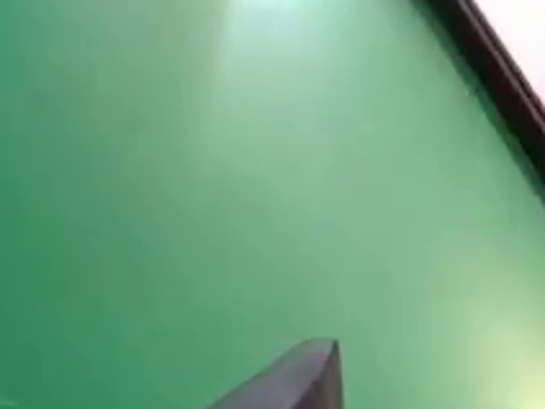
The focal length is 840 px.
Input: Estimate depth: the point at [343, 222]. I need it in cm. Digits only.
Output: 38.9
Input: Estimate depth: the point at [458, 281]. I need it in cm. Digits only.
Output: 41.2
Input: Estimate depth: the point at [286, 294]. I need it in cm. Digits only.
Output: 34.9
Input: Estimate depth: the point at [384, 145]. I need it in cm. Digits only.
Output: 43.6
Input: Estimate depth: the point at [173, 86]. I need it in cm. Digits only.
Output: 37.5
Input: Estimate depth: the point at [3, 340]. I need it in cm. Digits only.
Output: 28.0
